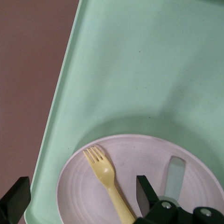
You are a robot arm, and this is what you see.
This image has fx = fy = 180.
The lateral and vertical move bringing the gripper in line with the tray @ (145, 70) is 7 cm to the right and 10 cm up.
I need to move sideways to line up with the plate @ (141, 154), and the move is 7 cm to the right.
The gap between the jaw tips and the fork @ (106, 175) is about 7 cm.
